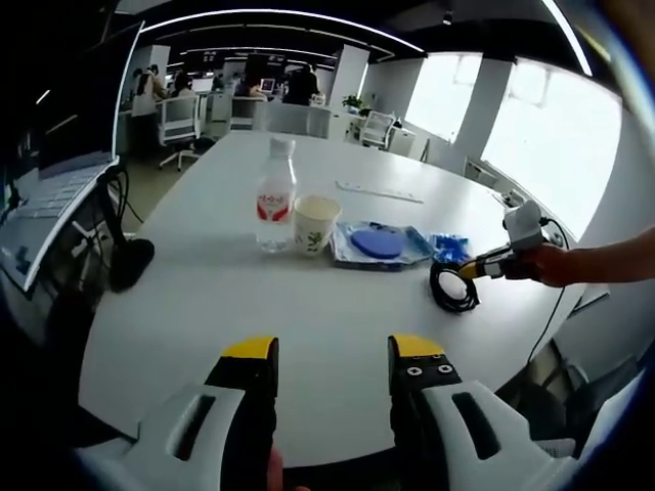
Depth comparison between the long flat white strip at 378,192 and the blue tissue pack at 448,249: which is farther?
the long flat white strip
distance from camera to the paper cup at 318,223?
301 millimetres
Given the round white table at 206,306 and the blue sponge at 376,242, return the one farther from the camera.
the blue sponge
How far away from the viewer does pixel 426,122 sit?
3303 millimetres
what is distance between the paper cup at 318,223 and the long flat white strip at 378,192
367 millimetres
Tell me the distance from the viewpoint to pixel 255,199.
436 millimetres
